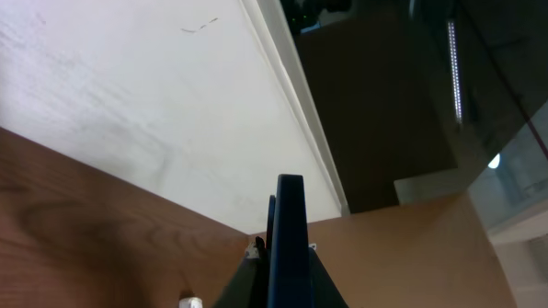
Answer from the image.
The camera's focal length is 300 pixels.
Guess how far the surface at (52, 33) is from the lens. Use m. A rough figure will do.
Depth: 0.28 meters.
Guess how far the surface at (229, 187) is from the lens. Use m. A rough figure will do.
Depth: 0.66 meters.
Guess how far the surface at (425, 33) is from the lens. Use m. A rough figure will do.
Depth: 0.39 meters.
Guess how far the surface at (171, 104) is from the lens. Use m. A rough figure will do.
Depth: 0.38 meters.
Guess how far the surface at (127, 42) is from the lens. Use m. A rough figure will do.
Depth: 0.29 meters.
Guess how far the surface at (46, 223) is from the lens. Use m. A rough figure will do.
Depth: 0.41 meters.
